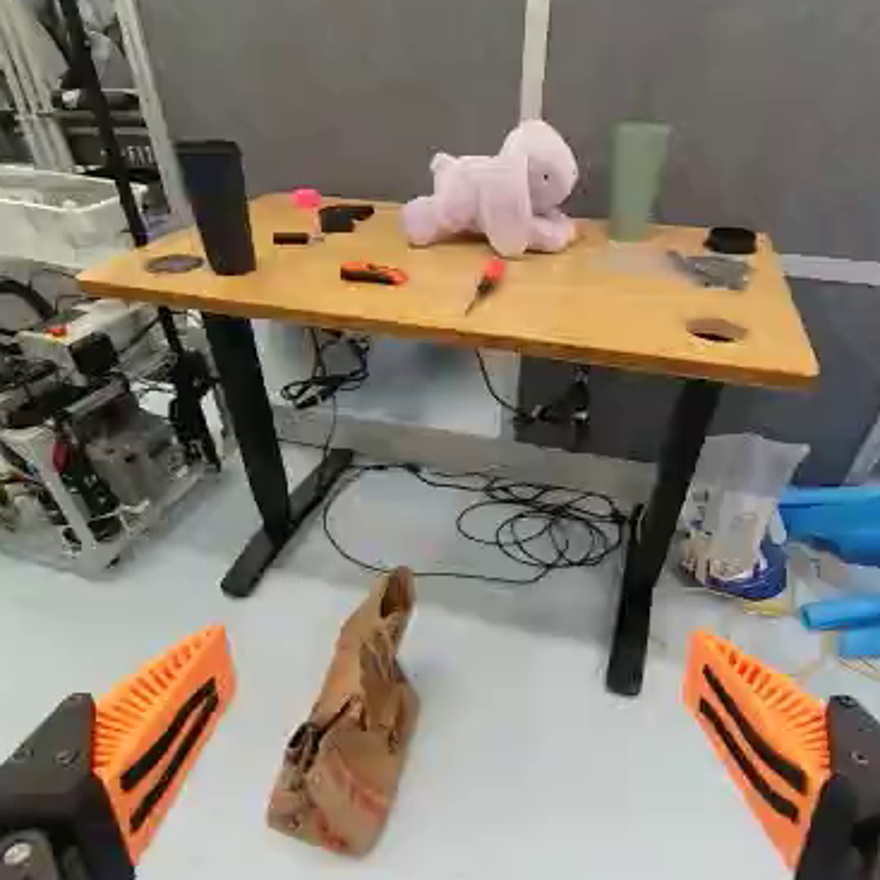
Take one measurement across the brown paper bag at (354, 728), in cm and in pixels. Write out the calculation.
Physical size ≈ 44.6 cm
Opposite edges: (317, 842), (407, 571)
Apparent size = √((407 − 317)² + (842 − 571)²) = 286 px
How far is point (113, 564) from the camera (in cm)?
138.6
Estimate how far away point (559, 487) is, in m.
1.636
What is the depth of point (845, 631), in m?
1.225
